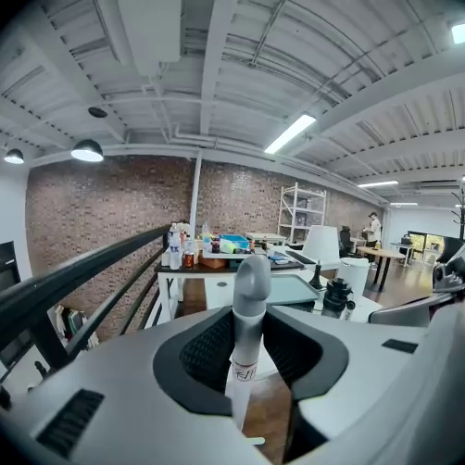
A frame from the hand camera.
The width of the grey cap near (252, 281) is 0.023 meters.
